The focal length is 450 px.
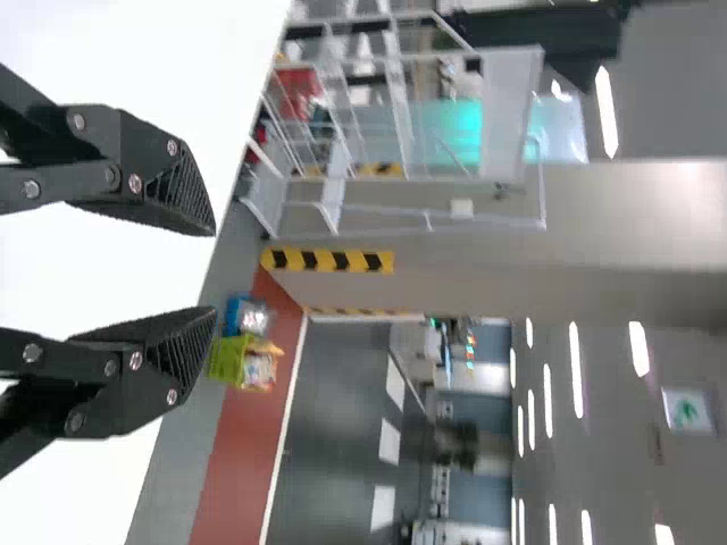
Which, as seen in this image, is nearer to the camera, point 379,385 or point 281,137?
point 281,137

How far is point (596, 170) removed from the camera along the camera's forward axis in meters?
2.464

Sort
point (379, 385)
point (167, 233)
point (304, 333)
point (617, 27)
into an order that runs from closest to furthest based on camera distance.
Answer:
point (167, 233), point (617, 27), point (304, 333), point (379, 385)

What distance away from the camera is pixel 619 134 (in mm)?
4859

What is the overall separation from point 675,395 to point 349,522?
11.835 ft

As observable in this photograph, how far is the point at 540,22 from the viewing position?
2.048m

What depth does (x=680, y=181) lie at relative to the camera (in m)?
2.330

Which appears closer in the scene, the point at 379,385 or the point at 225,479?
the point at 225,479

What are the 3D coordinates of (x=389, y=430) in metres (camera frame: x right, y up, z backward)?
(0.320, -2.545, -7.037)

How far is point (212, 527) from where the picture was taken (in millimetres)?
2244

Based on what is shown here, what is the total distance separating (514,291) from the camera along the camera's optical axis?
8.510ft

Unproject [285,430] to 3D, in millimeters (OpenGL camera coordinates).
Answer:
(-580, -1130, -3121)

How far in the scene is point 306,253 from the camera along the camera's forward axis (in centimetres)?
261.6

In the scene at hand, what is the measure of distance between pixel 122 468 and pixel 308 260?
2.064m

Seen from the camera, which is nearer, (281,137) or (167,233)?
(167,233)

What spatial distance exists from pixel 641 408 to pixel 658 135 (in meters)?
2.560

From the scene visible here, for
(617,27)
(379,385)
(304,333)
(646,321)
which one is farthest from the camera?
(379,385)

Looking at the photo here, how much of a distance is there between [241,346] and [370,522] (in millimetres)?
4819

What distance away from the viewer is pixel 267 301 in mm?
2784

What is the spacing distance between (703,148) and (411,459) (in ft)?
26.980

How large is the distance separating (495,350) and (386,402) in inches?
329.54

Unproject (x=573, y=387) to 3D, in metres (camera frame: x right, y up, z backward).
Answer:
(3.036, -1.759, -6.612)

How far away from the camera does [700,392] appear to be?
2706mm
